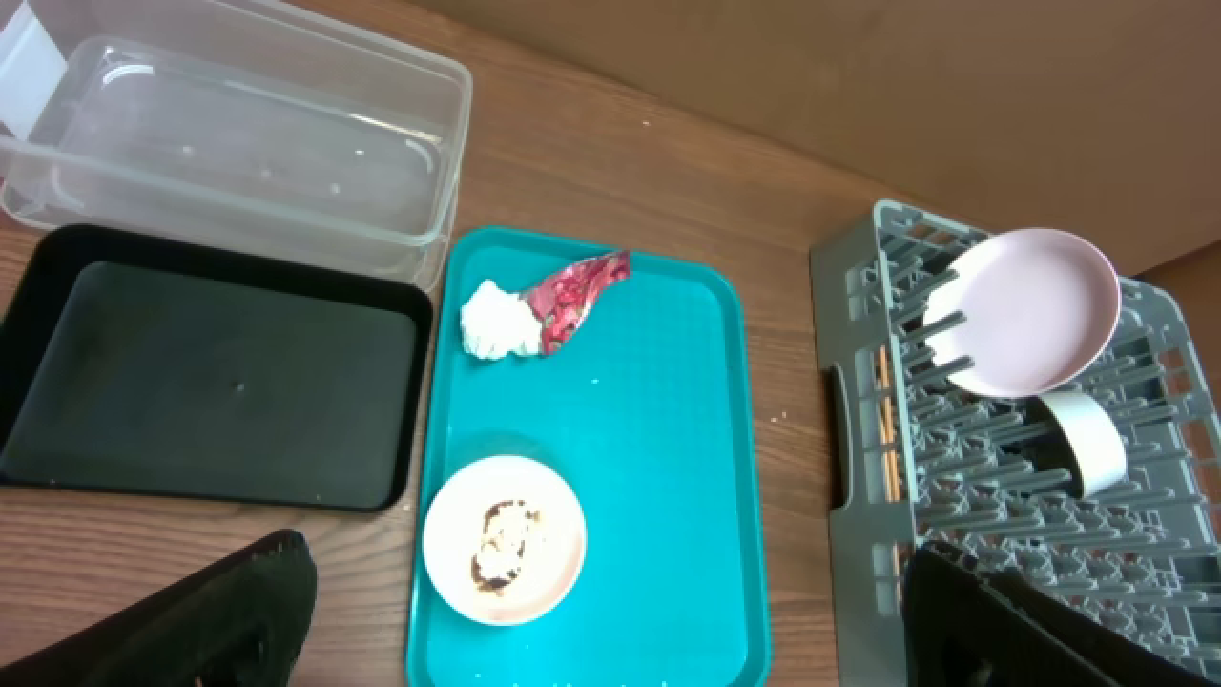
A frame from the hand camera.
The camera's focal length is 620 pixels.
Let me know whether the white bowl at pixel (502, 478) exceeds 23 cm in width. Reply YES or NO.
NO.
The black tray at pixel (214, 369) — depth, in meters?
0.471 m from the camera.
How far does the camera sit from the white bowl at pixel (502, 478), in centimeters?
48.3 cm from the camera.
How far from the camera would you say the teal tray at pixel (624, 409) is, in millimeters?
580 mm from the camera.
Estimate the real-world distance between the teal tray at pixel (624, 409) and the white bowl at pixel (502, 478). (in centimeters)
About 14.4 cm, straight-line.
